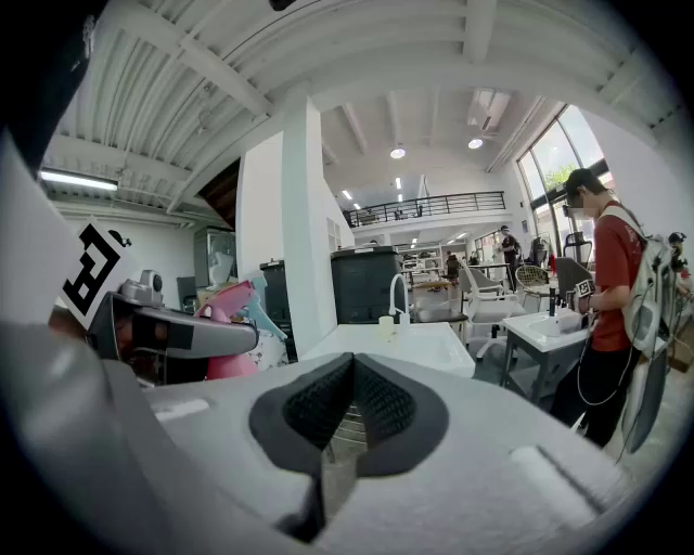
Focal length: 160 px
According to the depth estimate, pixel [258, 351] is 3.0 feet from the camera.
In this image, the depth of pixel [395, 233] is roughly 19.8 feet.
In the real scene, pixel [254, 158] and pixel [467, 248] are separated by 22.9 feet, point to point.
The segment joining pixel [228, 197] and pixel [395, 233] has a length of 17.6 feet.
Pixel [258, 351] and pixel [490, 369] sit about 5.5 feet from each other.
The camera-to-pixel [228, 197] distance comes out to 7.4 feet.
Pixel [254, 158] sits 5.2 feet from the camera.
